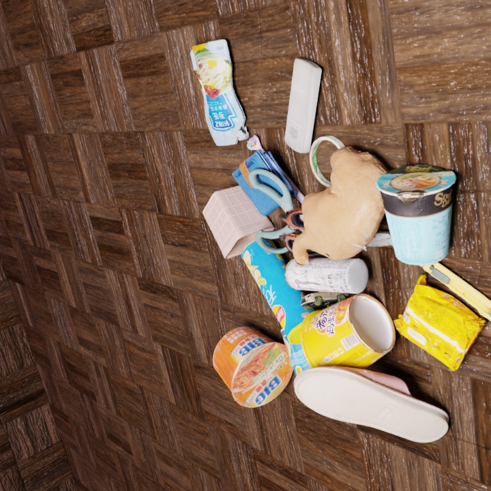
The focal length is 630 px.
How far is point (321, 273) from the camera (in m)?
1.032
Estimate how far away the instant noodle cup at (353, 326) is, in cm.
105.7
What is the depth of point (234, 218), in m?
1.178
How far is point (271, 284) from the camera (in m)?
1.133
